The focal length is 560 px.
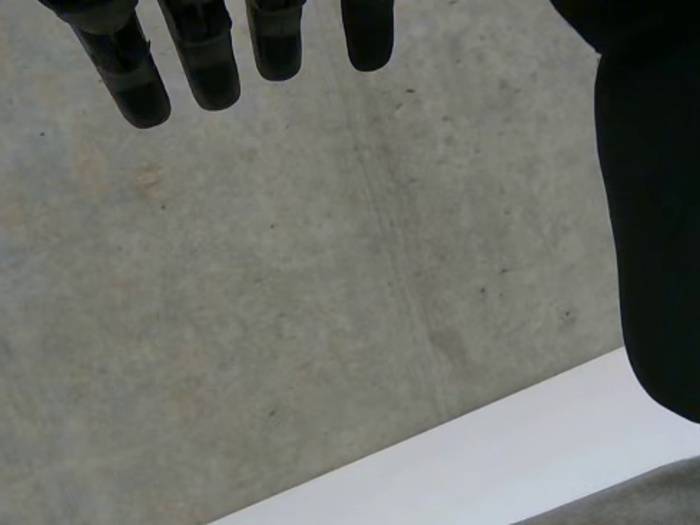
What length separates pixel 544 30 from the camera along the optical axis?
73.1 cm

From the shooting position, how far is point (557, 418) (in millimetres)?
664

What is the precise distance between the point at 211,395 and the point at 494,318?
14.80 inches

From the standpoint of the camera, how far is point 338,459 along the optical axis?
714 millimetres

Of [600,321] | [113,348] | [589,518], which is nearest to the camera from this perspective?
[589,518]

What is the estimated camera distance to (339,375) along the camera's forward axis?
0.71m

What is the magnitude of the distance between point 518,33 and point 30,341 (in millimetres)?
693

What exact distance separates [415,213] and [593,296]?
0.953ft

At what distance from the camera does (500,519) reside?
20.56 inches

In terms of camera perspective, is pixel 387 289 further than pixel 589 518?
Yes

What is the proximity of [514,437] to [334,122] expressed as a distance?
436 millimetres

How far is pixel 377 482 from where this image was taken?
2.146 feet

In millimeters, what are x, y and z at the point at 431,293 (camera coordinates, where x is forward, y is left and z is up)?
(725, -106, -41)

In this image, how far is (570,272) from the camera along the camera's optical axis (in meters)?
0.77

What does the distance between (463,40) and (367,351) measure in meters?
0.41

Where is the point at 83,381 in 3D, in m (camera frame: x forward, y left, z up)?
(0.649, 0.300, -0.135)

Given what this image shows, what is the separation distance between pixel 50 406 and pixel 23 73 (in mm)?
361

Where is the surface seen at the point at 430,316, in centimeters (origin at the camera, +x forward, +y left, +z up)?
(72.7, -10.5, -7.1)

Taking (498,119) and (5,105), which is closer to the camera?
(5,105)

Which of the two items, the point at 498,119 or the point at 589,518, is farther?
the point at 498,119

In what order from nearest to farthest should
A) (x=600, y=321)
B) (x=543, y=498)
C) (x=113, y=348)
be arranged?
(x=543, y=498), (x=113, y=348), (x=600, y=321)

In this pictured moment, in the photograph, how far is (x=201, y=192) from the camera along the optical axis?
65.9 centimetres

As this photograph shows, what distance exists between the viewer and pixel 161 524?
0.68 metres
